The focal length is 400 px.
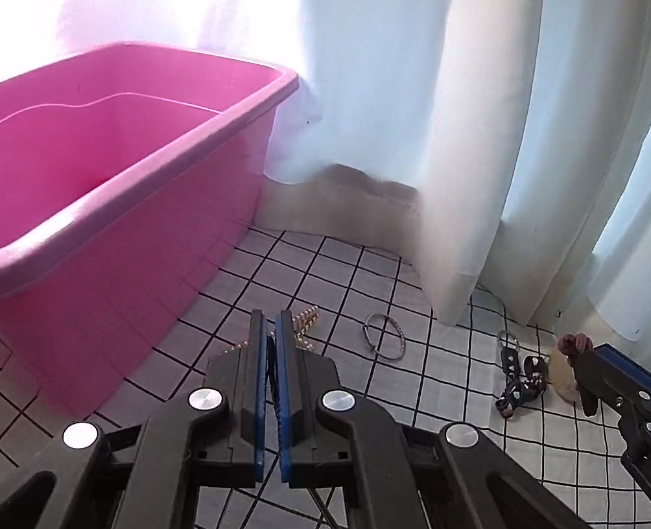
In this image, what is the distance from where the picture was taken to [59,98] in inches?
12.87

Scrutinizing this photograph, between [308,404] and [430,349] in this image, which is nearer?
[308,404]

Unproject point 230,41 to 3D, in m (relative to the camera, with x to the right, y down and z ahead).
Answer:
(-0.096, -0.236, 0.367)

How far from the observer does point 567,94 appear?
0.30 meters

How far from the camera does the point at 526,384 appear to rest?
0.35 meters

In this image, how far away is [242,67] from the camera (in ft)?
1.20

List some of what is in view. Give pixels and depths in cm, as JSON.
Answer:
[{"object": "pink bin", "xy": [89, 203], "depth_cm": 14.9}]

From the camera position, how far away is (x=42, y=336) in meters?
0.17

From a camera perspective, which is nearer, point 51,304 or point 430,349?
point 51,304

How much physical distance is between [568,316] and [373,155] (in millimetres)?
296

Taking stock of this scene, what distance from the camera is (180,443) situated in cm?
6.7

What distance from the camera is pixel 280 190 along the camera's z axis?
435 millimetres

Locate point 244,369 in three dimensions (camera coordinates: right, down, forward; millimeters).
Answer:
(-20, 26, 95)

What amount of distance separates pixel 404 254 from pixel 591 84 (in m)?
0.28

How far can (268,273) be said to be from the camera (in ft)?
1.34

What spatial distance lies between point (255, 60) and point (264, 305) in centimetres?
24.7

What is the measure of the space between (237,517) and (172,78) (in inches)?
17.08

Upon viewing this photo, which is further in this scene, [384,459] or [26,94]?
[26,94]
